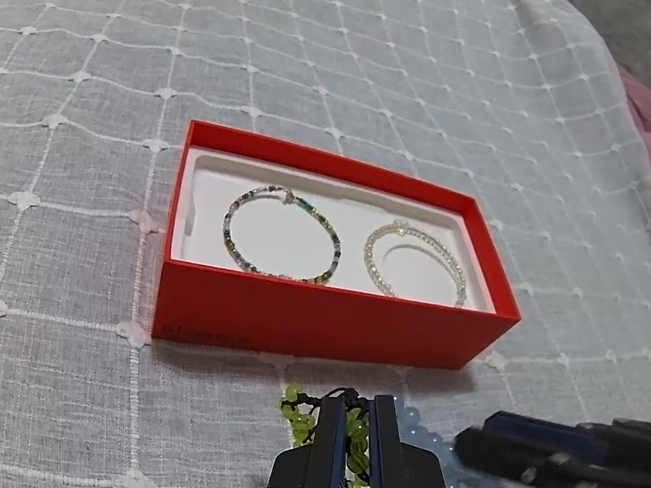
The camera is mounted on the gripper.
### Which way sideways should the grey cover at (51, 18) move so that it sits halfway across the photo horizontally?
right

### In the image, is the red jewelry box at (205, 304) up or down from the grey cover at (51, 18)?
down

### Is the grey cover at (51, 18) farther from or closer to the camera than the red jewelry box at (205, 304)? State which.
farther

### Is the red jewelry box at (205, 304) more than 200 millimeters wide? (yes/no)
no

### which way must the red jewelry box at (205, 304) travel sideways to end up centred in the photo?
right

